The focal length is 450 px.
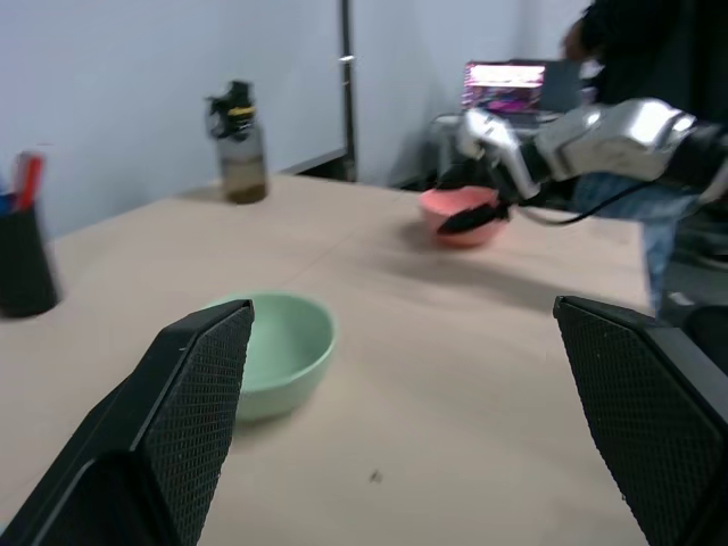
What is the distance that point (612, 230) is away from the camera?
666mm

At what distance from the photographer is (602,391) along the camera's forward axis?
0.279 feet

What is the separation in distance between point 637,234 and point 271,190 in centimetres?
63.5

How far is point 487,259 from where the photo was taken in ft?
1.91

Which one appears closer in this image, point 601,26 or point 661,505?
point 661,505

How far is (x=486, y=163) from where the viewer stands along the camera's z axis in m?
0.49

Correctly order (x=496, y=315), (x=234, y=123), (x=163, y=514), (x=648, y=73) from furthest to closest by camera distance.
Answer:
(x=648, y=73), (x=234, y=123), (x=496, y=315), (x=163, y=514)

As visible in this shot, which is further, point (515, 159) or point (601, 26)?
point (601, 26)

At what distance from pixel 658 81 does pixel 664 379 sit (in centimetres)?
109.0

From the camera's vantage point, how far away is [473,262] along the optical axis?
0.58 metres

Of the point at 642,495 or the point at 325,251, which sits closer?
the point at 642,495

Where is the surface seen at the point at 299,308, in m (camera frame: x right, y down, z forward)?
(-0.058, 0.029, 0.406)

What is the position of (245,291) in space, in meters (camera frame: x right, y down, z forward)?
(-0.140, 0.017, 0.531)

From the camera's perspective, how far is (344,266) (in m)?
0.58

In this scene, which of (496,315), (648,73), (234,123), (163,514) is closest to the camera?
(163,514)

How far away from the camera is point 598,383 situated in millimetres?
86

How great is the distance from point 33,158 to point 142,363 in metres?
0.53

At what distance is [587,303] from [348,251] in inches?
21.19

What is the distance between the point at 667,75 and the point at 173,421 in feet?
3.74

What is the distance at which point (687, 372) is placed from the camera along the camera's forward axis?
66mm

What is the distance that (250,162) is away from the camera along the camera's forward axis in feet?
2.61

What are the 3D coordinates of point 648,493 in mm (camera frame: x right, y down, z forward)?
(45, 34, 70)
